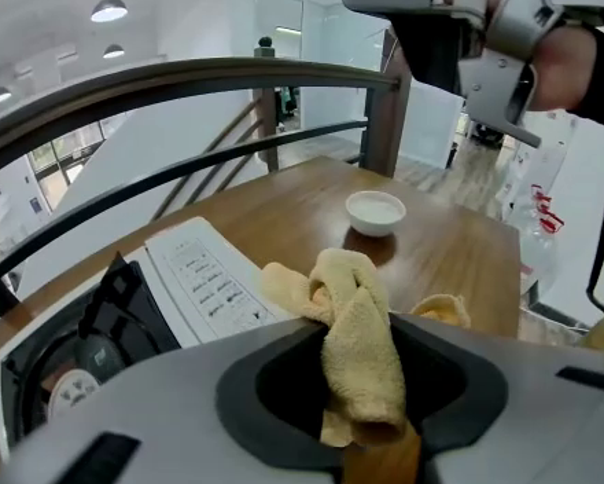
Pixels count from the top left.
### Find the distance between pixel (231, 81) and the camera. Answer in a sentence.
The distance between the lens and pixel (231, 81) is 0.413 metres.

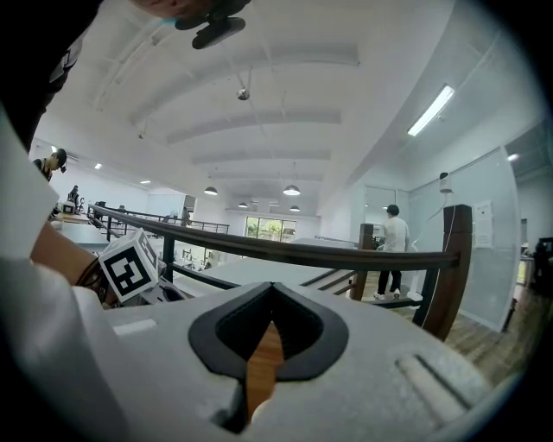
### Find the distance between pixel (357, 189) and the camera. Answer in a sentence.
The distance between the lens and pixel (357, 189) is 2.796 metres.

